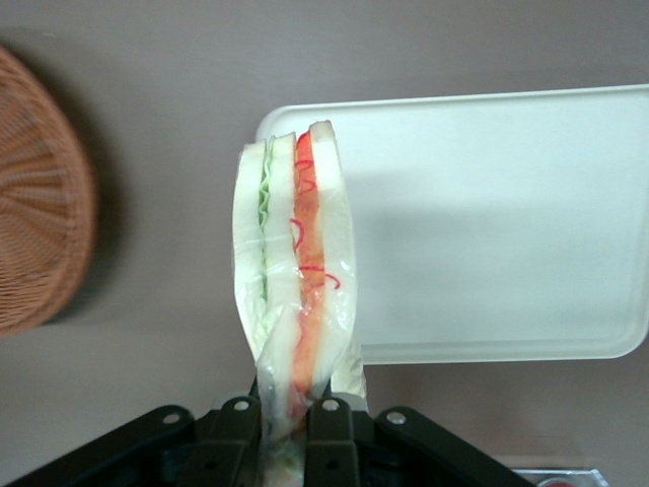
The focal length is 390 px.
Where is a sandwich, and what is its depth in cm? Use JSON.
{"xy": [298, 275], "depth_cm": 14.6}
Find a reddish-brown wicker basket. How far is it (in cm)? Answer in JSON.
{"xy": [35, 203], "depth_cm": 38.4}
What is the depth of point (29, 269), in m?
0.403
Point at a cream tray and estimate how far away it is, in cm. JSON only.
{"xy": [487, 222], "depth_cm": 38.0}
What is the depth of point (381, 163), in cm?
37.0
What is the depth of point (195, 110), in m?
0.367
